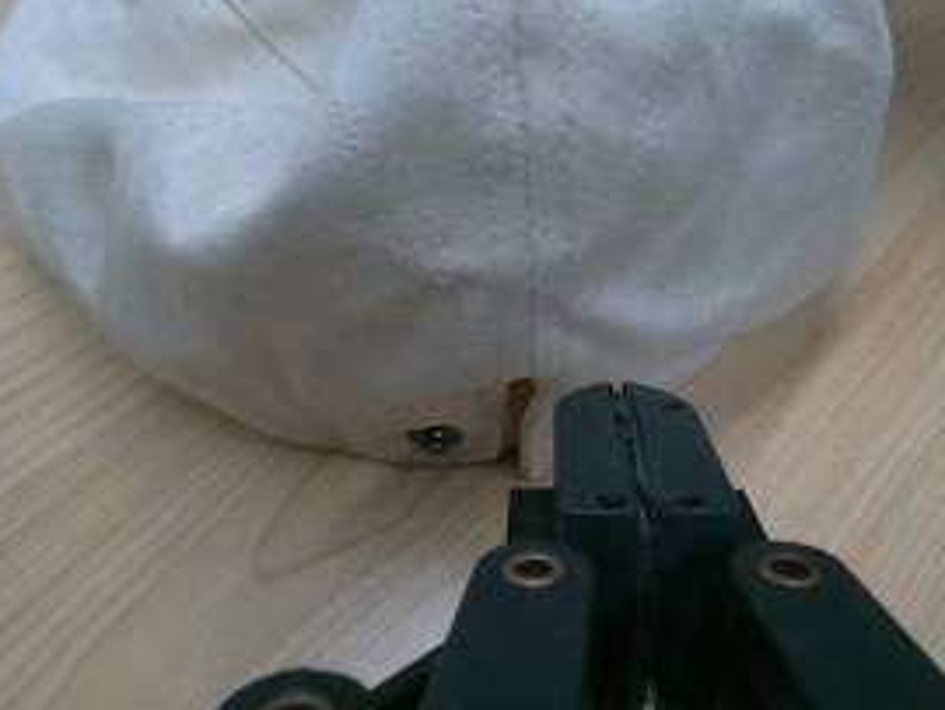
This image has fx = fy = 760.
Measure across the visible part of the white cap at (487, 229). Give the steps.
Actual size ≈ 17.3 cm
Edges: (15, 229), (855, 229)
Size in the image = 855 − 15 = 840 px
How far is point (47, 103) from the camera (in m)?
0.15
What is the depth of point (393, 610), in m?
0.14
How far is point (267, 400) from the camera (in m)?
0.14
